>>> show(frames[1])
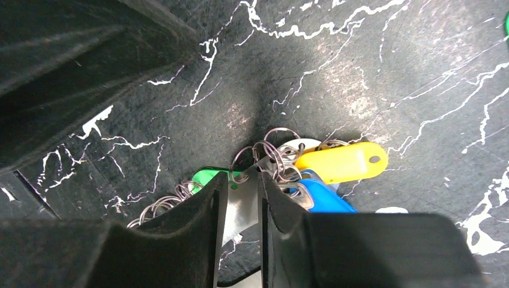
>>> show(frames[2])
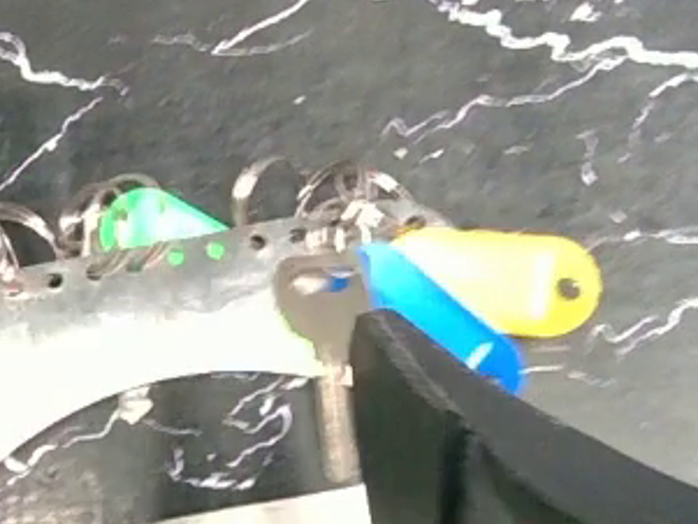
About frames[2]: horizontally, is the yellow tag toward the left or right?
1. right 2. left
1.
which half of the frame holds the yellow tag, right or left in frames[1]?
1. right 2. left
1.
